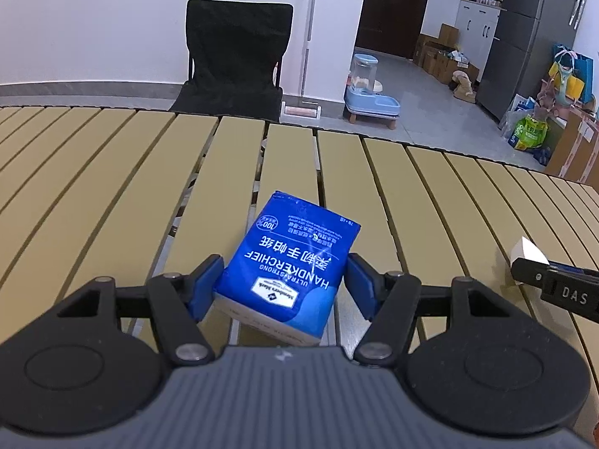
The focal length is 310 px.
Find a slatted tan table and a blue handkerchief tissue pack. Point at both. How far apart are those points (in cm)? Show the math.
Slatted tan table: pixel (77, 172), depth ≈ 26.4 cm
Blue handkerchief tissue pack: pixel (291, 264), depth ≈ 13.8 cm
Offset in the image plane ≈ 21.6 cm
Depth offset = 26.4 − 13.8 = 12.6 cm
Straight-line distance = √(offset in the image plane² + depth offset²) = √(21.6² + 12.6²) = 25.0 cm
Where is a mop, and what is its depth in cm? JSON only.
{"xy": [308, 42], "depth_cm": 140.1}
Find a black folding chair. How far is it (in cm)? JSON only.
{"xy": [236, 59], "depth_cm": 100.8}
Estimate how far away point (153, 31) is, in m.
1.392
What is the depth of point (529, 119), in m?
1.678
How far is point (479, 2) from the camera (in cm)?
262.7
